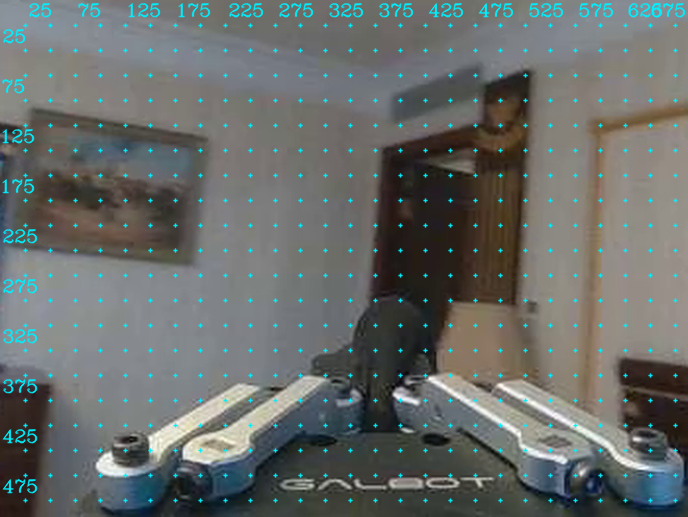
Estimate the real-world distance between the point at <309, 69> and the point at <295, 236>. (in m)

0.86m

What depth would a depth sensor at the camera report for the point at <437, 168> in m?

3.72m

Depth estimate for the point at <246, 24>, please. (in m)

3.48m

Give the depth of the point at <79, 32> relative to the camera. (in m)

3.38m

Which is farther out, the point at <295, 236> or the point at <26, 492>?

the point at <295, 236>

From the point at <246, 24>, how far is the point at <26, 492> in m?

2.14m

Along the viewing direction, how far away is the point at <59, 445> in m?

3.36m

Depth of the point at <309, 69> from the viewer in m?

3.92m

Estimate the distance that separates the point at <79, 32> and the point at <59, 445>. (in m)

1.81m

